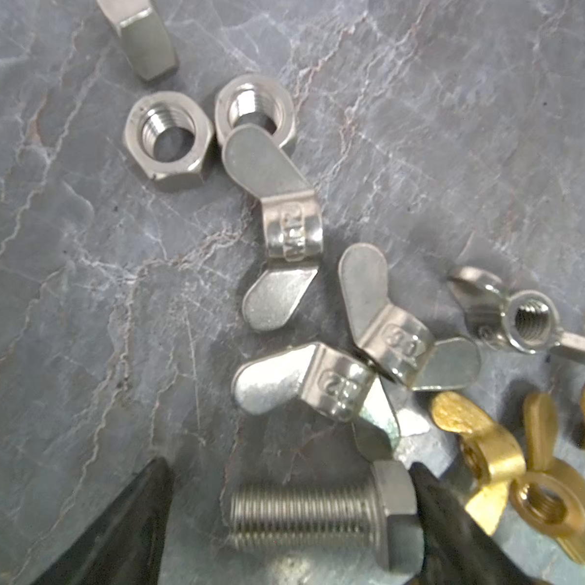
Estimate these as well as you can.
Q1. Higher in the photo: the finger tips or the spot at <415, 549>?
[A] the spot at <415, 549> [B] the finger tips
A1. [B] the finger tips

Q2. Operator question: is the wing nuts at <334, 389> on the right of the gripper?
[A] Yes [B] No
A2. [A] Yes

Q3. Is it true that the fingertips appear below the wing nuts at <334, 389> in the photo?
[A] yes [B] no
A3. [A] yes

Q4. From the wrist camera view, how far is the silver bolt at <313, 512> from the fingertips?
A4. 1.3 centimetres

